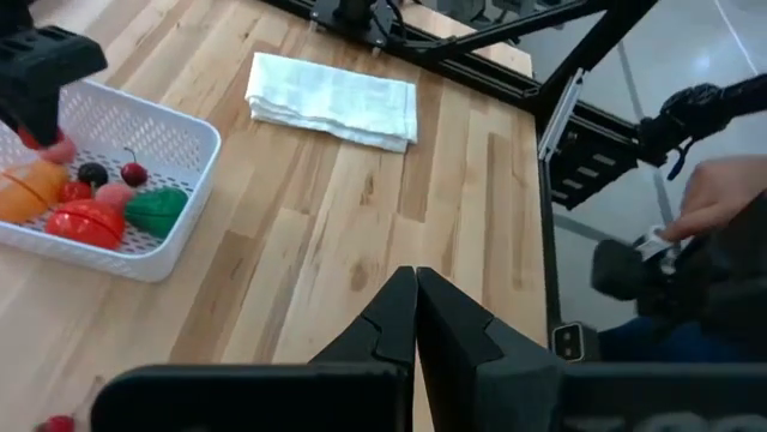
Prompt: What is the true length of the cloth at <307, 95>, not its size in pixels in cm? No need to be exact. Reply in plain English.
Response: I'd put the cloth at <307, 95> at 23 centimetres.

